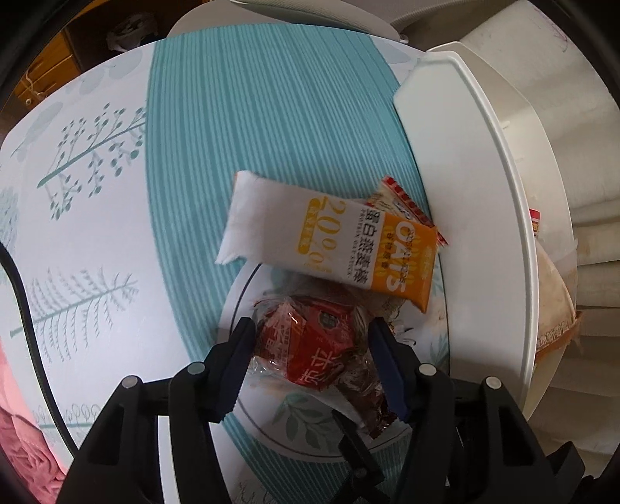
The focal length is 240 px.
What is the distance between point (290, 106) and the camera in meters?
0.145

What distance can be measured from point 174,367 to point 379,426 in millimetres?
137

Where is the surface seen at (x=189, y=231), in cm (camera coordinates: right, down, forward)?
(-6.8, -1.8, 12.2)

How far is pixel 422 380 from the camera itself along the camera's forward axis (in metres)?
0.067

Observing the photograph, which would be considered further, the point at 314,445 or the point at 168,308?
the point at 314,445

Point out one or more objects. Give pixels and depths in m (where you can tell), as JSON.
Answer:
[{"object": "puffy red snack packet", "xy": [310, 349], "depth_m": 0.097}, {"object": "small red-edged packet", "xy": [407, 202], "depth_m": 0.143}, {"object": "round printed mat", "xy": [271, 423], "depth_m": 0.129}, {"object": "white bin", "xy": [515, 233]}, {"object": "white-and-orange oat bar", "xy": [329, 240], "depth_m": 0.118}]

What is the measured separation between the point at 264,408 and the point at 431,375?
107 mm

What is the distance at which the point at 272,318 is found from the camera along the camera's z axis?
0.344 feet

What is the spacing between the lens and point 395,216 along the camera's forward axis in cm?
12.3

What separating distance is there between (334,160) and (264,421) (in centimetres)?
18.0

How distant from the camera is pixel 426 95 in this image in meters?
0.133

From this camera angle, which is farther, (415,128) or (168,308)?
(415,128)

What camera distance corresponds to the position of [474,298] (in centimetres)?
14.5

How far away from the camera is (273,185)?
0.386ft

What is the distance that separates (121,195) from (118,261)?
4.1 centimetres

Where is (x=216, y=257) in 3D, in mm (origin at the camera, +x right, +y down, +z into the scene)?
(-51, -3, 127)

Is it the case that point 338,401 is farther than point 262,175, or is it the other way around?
point 262,175

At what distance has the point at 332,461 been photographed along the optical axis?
0.459 ft
